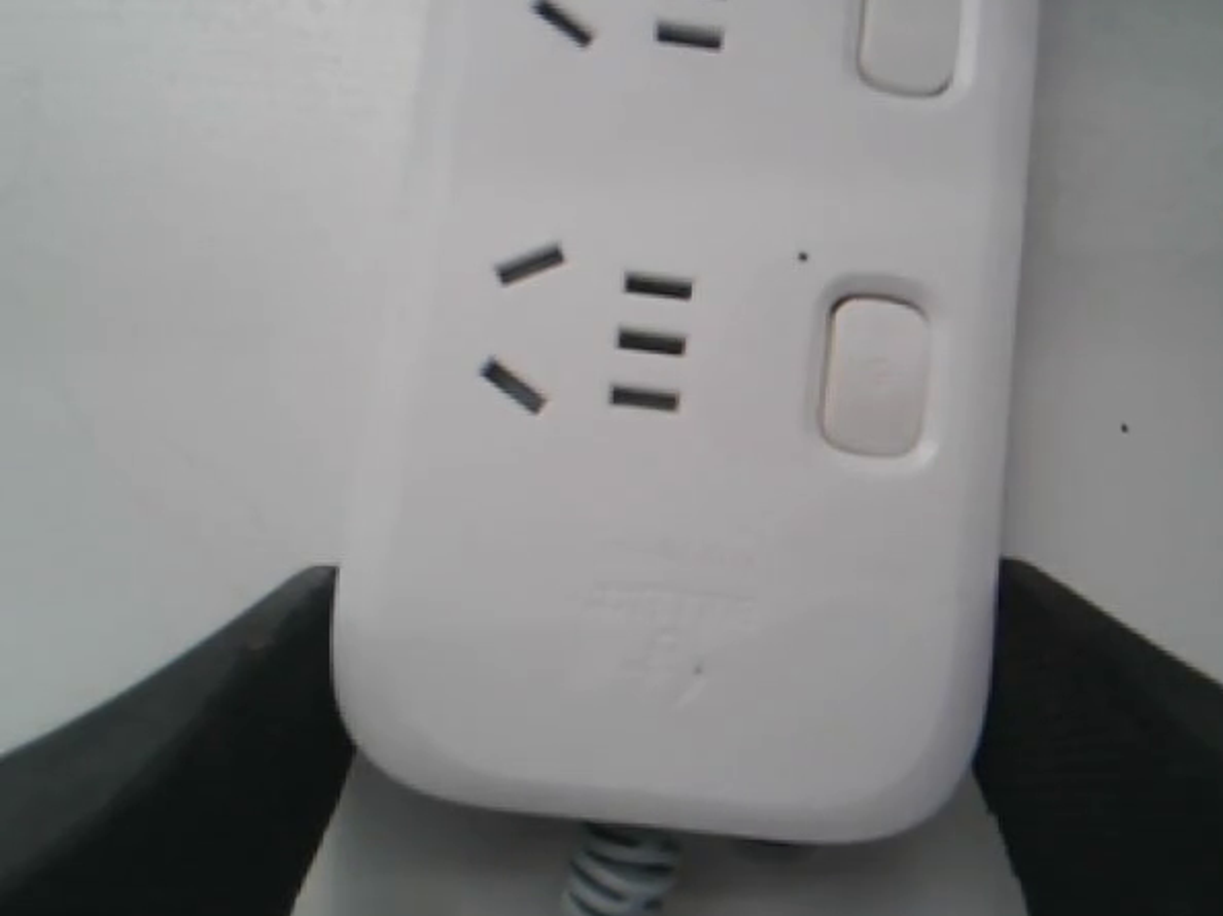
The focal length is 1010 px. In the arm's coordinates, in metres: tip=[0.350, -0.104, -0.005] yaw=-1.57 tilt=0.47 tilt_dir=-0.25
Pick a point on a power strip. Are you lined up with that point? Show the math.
Power strip: pixel (680, 579)
Going straight down, the gripper lands at: (669, 677)
Gap right in the image ≈ -0.001 m
Gap up in the image ≈ 0.013 m
Image right, in the arm's axes = (cos(yaw), sin(yaw)) = (cos(-1.57), sin(-1.57)) = (0.001, -1.000)
Image up, in the arm's axes = (-sin(yaw), cos(yaw)) = (1.000, 0.001)
Move = gap right · image right + gap up · image up = -0.001 · (0.001, -1.000) + 0.013 · (1.000, 0.001) = (0.013, 0.001) m
Goal = tip + move = (0.350, -0.104) + (0.013, 0.001) = (0.363, -0.103) m
Length of the move = √(0.013² + 0.001²) = 0.013 m
Lined up (within 0.02 m)? 0.013 < 0.02, so yes
